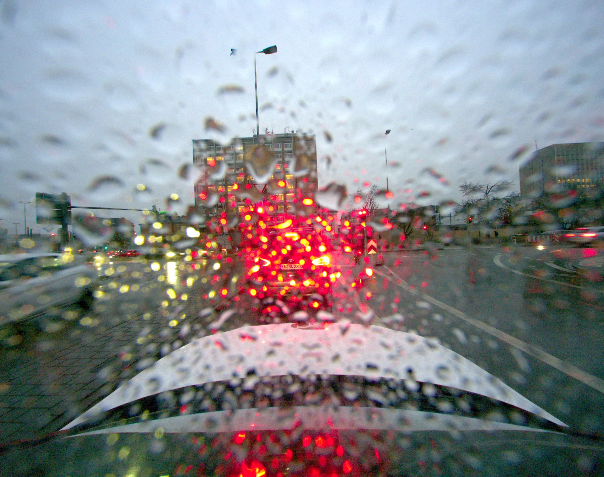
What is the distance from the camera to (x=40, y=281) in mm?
4383

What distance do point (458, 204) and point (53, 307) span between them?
2189 inches

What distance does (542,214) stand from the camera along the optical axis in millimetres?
54791

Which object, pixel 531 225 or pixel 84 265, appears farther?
pixel 531 225

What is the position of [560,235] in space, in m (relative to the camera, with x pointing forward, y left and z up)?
(21.66, -24.40, 0.15)

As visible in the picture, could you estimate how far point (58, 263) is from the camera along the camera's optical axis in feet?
16.1

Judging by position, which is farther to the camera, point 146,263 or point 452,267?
point 146,263

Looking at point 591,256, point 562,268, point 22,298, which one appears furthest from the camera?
point 591,256

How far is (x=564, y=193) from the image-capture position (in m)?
46.0

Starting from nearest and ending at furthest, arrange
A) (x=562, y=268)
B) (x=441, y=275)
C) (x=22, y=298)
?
(x=22, y=298)
(x=441, y=275)
(x=562, y=268)

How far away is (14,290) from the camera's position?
4004 millimetres

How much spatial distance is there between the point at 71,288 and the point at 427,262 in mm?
13445

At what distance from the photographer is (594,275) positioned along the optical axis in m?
7.82

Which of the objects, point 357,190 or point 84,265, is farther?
point 357,190

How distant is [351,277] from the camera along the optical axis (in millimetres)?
12487

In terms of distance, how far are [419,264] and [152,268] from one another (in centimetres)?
5890

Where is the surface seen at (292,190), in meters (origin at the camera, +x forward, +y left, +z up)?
(12.99, 0.80, 2.63)

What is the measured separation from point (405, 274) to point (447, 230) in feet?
168

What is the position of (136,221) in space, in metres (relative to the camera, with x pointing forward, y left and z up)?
(51.39, 38.68, 3.46)

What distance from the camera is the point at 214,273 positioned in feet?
92.7

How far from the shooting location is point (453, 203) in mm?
46840

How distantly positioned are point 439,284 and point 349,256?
19.6ft

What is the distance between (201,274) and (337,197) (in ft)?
66.9
